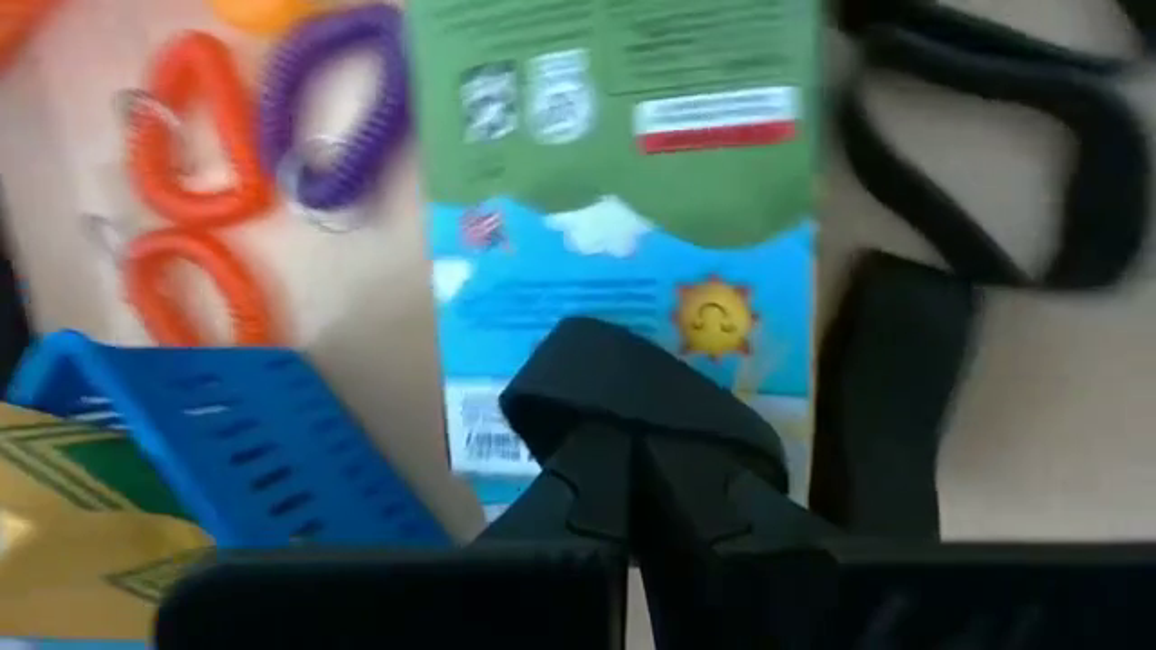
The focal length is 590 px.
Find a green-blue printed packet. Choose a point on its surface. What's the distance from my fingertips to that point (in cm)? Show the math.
Where the fingertips would meet: pixel (632, 420), depth ≈ 10.9 cm
Green-blue printed packet: pixel (615, 201), depth ≈ 9.7 cm
Ahead = object depth - fingertip depth = 9.7 - 10.9 = -1.2 cm
Right of the fingertips ≈ -0.4 cm
Down from the fingertips ≈ -3.8 cm
Total distance = √(ahead² + right² + down²) = √((-1.2)² + (-0.4)² + (-3.8)²) = 4.0 cm
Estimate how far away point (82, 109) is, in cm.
18.2
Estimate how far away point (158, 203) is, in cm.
16.8
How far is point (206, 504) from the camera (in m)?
0.116
